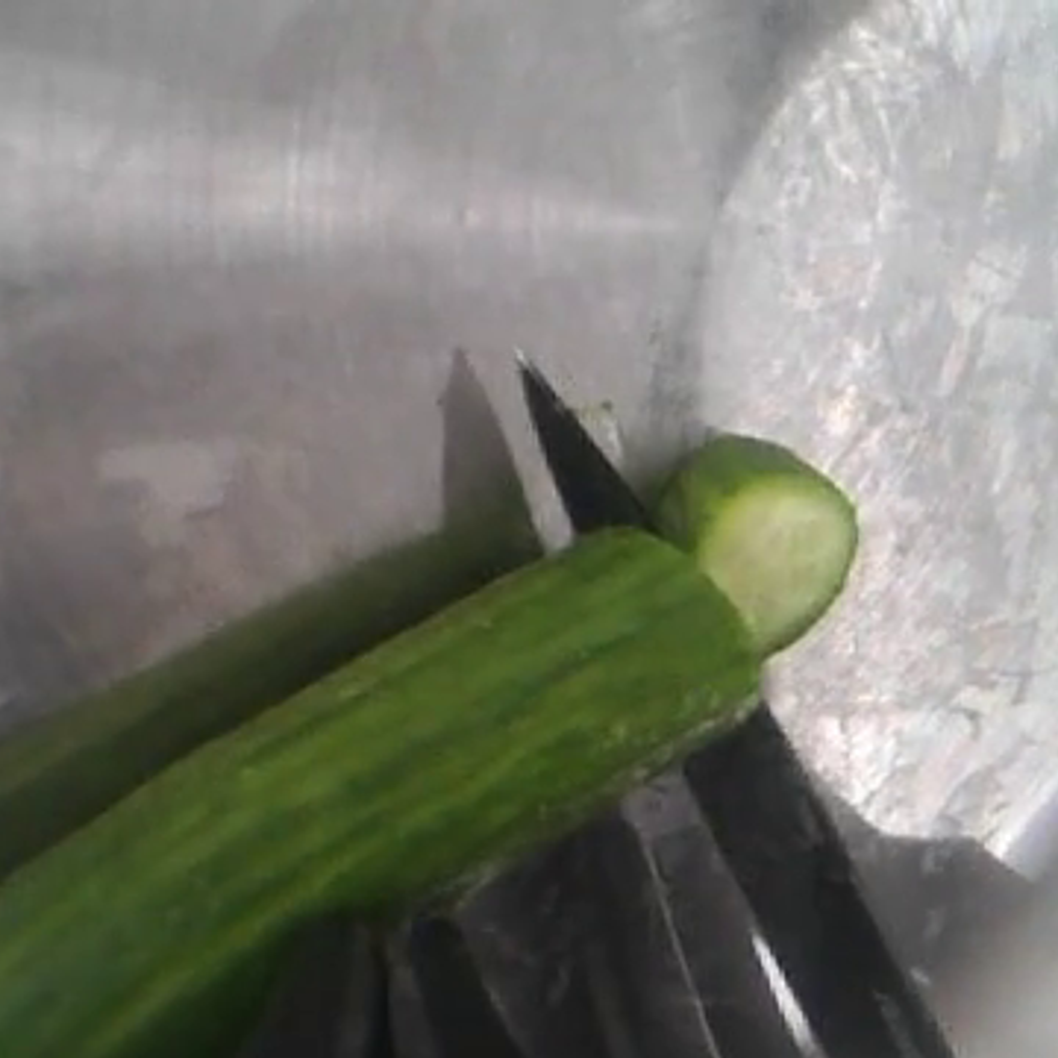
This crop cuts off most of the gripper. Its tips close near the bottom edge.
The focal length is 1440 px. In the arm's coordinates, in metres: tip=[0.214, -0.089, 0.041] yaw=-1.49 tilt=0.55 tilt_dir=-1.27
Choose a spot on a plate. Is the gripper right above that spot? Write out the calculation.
Plate: at (1012, 354)
Spot straight below the gripper: (237, 906)
Gap right in the picture ≈ 0.104 m
Gap up in the picture ≈ 0.051 m
Picture right, in the arm's axes = (cos(yaw), sin(yaw)) = (cos(-1.49), sin(-1.49)) = (0.081, -0.997)
Picture up, in the arm's axes = (-sin(yaw), cos(yaw)) = (0.997, 0.081)
Move = gap right · picture right + gap up · picture up = 0.104 · (0.081, -0.997) + 0.051 · (0.997, 0.081) = (0.059, -0.100) m
Target = tip + move = (0.214, -0.089) + (0.059, -0.100) = (0.273, -0.189) m
Length of the move = √(0.059² + (-0.100)²) = 0.116 m
Lined up (within 0.02 m)? 0.116 ≥ 0.02, so no
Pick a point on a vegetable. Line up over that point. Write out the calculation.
Vegetable: at (304, 868)
Spot straight below the gripper: (237, 906)
Gap right in the picture ≈ -0.008 m (measured parallel to the ground, though from here the point appears right of the landing spot)
Gap up in the picture ≈ 0.017 m
Picture right, in the arm's axes = (cos(yaw), sin(yaw)) = (cos(-1.49), sin(-1.49)) = (0.081, -0.997)
Picture up, in the arm's axes = (-sin(yaw), cos(yaw)) = (0.997, 0.081)
Move = gap right · picture right + gap up · picture up = -0.008 · (0.081, -0.997) + 0.017 · (0.997, 0.081) = (0.016, 0.009) m
Target = tip + move = (0.214, -0.089) + (0.016, 0.009) = (0.230, -0.080) m
Length of the move = √(0.016² + 0.009²) = 0.018 m
Lined up before moving (within 0.02 m)? 0.018 < 0.02, so yes
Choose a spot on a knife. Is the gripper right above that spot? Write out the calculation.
Knife: at (806, 880)
Spot straight below the gripper: (237, 906)
Gap right in the picture ≈ 0.057 m
Gap up in the picture ≈ -0.002 m
Picture right, in the arm's axes = (cos(yaw), sin(yaw)) = (cos(-1.49), sin(-1.49)) = (0.081, -0.997)
Picture up, in the arm's axes = (-sin(yaw), cos(yaw)) = (0.997, 0.081)
Move = gap right · picture right + gap up · picture up = 0.057 · (0.081, -0.997) + (-0.002) · (0.997, 0.081) = (0.003, -0.057) m
Target = tip + move = (0.214, -0.089) + (0.003, -0.057) = (0.217, -0.146) m
Length of the move = √(0.003² + (-0.057)²) = 0.057 m
Lined up (within 0.02 m)? 0.057 ≥ 0.02, so no
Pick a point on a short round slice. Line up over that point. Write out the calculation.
Short round slice: at (762, 530)
Spot straight below the gripper: (237, 906)
Gap right in the picture ≈ 0.052 m
Gap up in the picture ≈ 0.036 m
Picture right, in the arm's axes = (cos(yaw), sin(yaw)) = (cos(-1.49), sin(-1.49)) = (0.081, -0.997)
Picture up, in the arm's axes = (-sin(yaw), cos(yaw)) = (0.997, 0.081)
Move = gap right · picture right + gap up · picture up = 0.052 · (0.081, -0.997) + 0.036 · (0.997, 0.081) = (0.040, -0.049) m
Target = tip + move = (0.214, -0.089) + (0.040, -0.049) = (0.254, -0.138) m
Length of the move = √(0.040² + (-0.049)²) = 0.063 m
Lined up before moving (within 0.02 m)? 0.063 ≥ 0.02, so no
